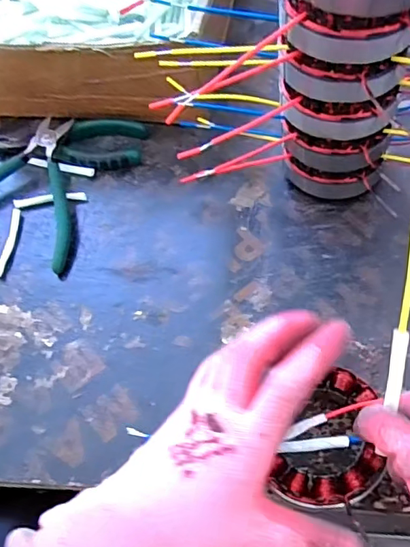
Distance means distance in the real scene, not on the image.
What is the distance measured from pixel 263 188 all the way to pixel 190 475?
26.7cm

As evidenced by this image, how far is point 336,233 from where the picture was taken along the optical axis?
40.9 centimetres

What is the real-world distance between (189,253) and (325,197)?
125 millimetres

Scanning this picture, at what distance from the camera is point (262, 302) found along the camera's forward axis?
0.387 metres

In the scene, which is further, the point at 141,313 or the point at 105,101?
the point at 105,101

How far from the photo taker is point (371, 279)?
38.3 centimetres

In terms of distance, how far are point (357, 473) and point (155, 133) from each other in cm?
34.3

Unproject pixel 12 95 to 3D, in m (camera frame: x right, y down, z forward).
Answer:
(-0.175, -0.163, 0.503)

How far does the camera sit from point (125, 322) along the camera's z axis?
39.7 cm

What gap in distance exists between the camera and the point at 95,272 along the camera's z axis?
0.425m

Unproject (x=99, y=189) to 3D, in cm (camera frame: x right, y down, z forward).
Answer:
(-9.2, -7.4, 47.1)

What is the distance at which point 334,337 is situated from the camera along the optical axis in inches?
10.31

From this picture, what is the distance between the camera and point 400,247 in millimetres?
391

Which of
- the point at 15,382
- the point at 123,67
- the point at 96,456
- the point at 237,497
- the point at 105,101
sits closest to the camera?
the point at 237,497

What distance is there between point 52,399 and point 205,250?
162 millimetres

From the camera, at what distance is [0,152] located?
50.6cm

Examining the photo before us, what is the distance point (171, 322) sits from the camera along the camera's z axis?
39.4cm

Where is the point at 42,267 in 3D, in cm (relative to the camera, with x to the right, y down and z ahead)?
(-13.1, -0.4, 43.6)

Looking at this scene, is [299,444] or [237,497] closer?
[237,497]

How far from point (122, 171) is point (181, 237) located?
92mm

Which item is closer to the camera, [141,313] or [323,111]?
[323,111]

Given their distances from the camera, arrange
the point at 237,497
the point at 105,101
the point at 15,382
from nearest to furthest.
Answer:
the point at 237,497 < the point at 15,382 < the point at 105,101

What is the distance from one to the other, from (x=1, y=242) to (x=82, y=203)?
7.4 centimetres
